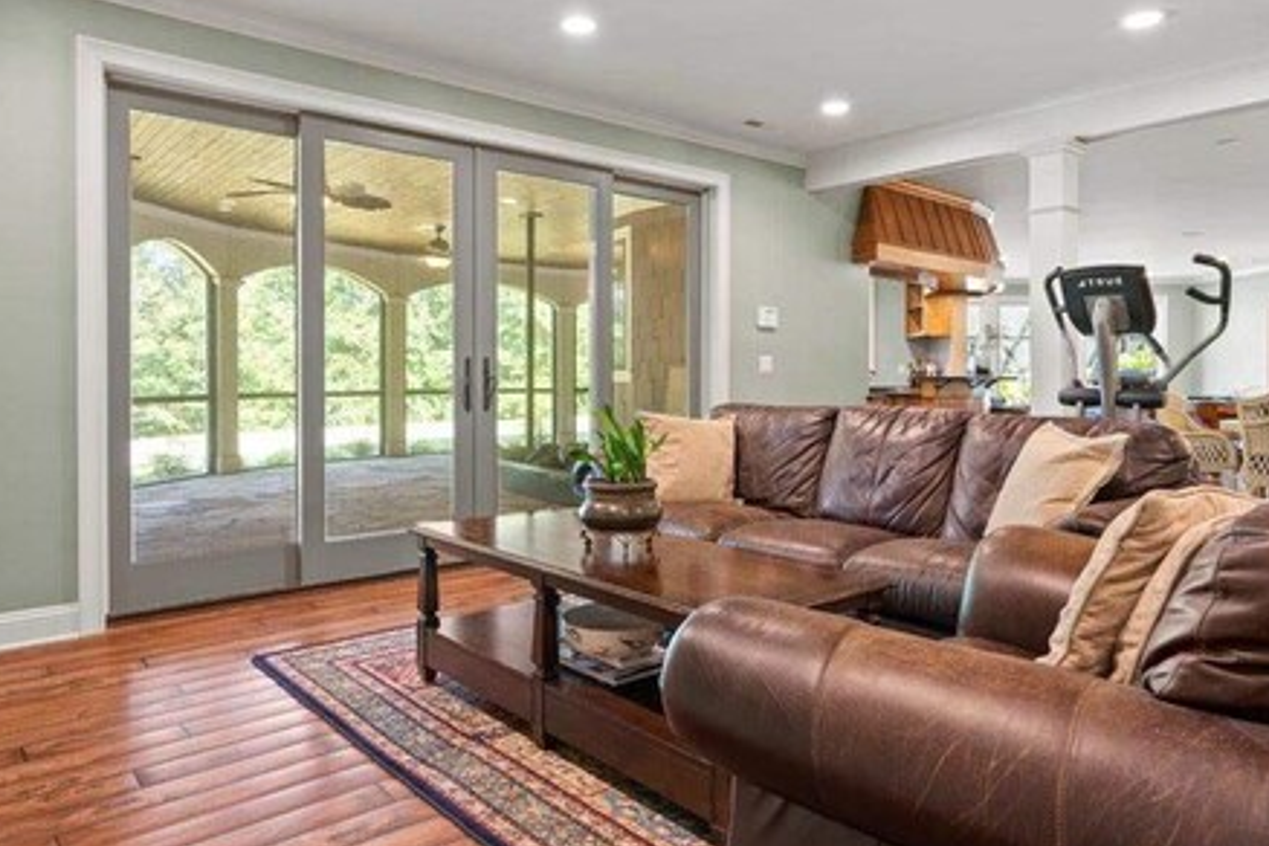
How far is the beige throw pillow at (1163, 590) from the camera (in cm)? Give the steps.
Edge pixels: (1234, 496), (1109, 677)
Real size ≈ 31.8 cm
Size in the image = sqrt((1234 - 1109)^2 + (677 - 496)^2) = 220 px
Focal length ≈ 880 px
Depth = focal length * real size / size in the image = 880 * 31.8 / 220 = 127.2 cm
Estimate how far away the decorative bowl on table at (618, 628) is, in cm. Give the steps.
Edge pixels: (562, 621), (662, 651)
Real size ≈ 29.3 cm
Size in the image = sqrt((662 - 562)^2 + (651 - 621)^2) = 104 px
Depth = focal length * real size / size in the image = 880 * 29.3 / 104 = 247.9 cm
